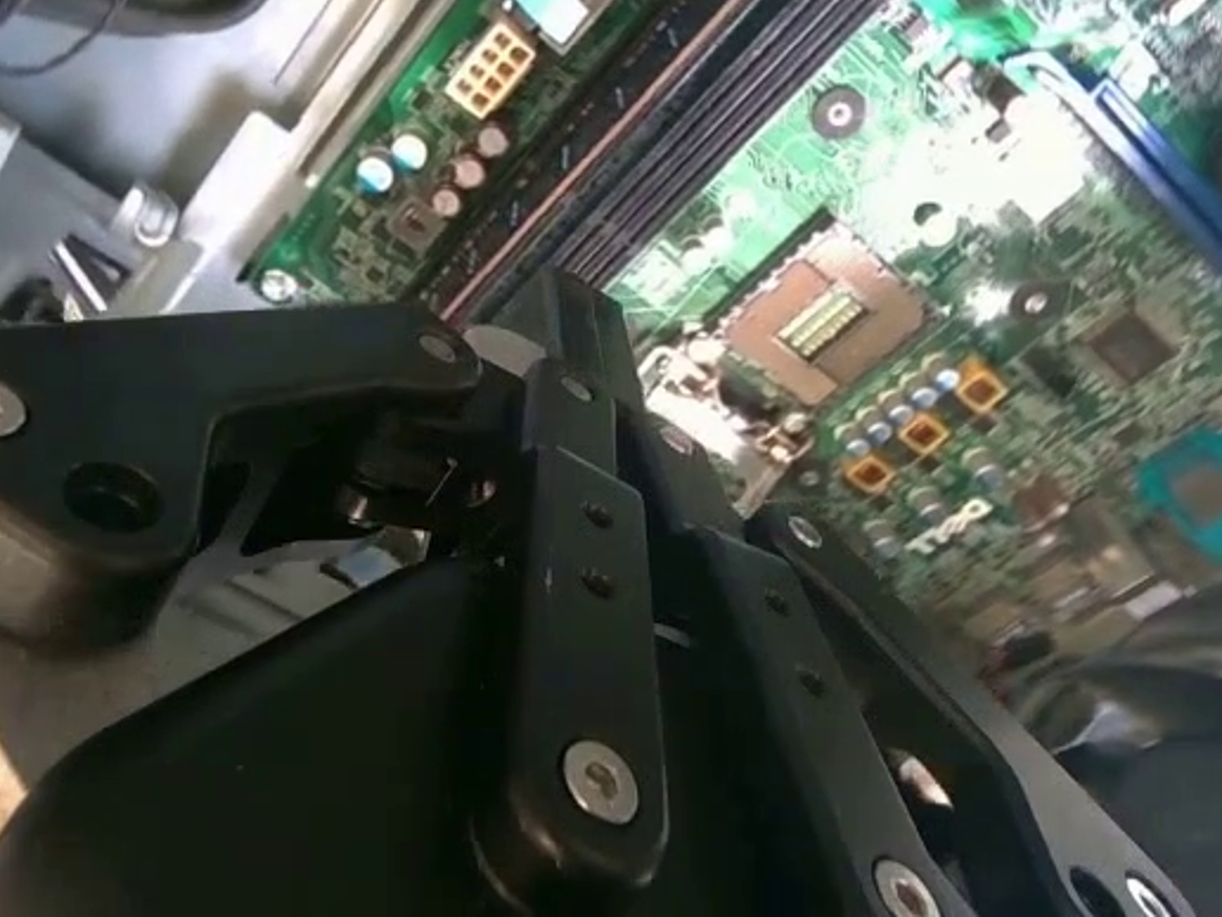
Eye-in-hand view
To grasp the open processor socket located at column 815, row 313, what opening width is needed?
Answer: About 39 millimetres, judging by the image.
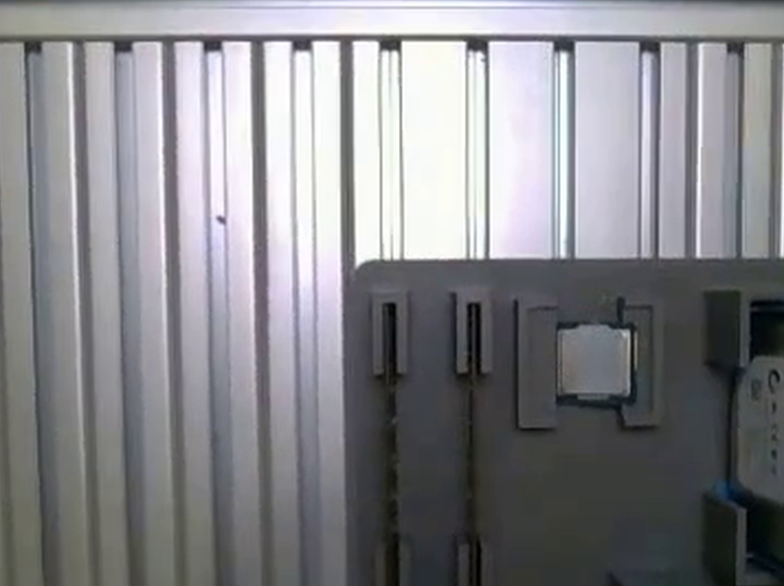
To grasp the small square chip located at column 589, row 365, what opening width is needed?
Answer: About 34 millimetres, judging by the image.
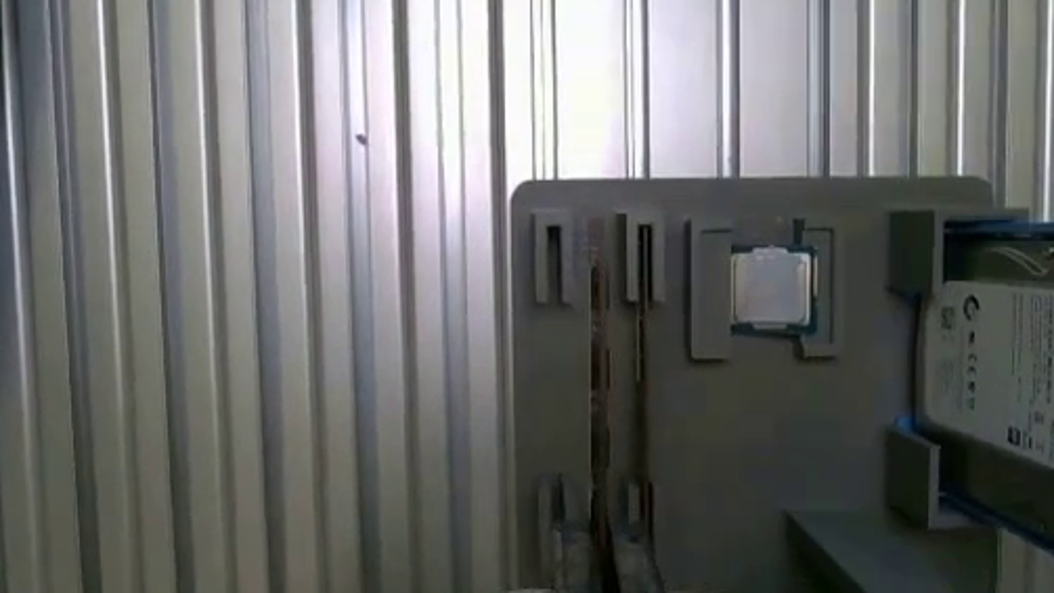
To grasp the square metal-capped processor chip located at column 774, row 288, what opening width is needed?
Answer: About 32 millimetres, judging by the image.
